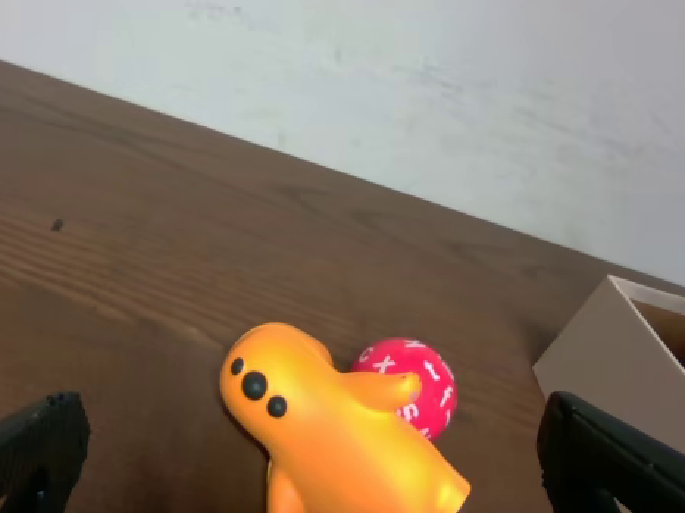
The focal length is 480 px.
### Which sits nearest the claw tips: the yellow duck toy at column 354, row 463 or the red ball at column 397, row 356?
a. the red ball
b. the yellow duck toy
b. the yellow duck toy

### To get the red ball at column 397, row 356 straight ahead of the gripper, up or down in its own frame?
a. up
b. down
b. down

